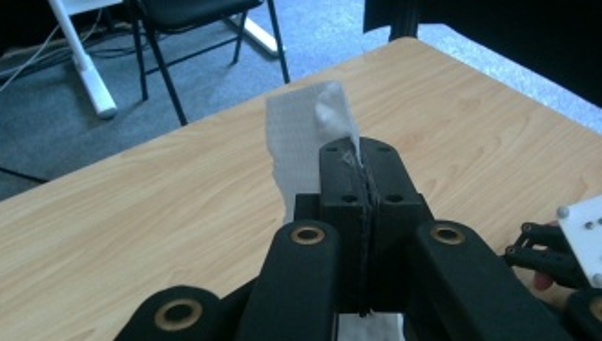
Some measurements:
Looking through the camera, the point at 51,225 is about 401 millimetres away.
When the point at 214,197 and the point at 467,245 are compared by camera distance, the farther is the point at 214,197.
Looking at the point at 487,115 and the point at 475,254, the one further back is the point at 487,115.
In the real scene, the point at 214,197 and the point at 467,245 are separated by 369 millimetres, point to point.
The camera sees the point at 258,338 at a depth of 51 millimetres.
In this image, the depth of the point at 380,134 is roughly 480 millimetres.
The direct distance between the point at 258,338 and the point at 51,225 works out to 425 millimetres.
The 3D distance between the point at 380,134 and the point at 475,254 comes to 423 millimetres.
